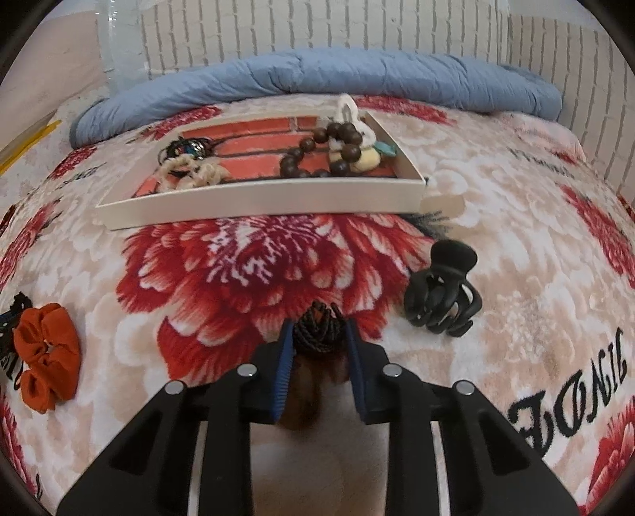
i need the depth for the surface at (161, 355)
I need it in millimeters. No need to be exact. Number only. 120
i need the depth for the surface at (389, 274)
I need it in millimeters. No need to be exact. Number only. 165
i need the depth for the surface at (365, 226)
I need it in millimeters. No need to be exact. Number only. 196
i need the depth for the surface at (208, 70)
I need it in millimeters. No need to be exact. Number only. 542
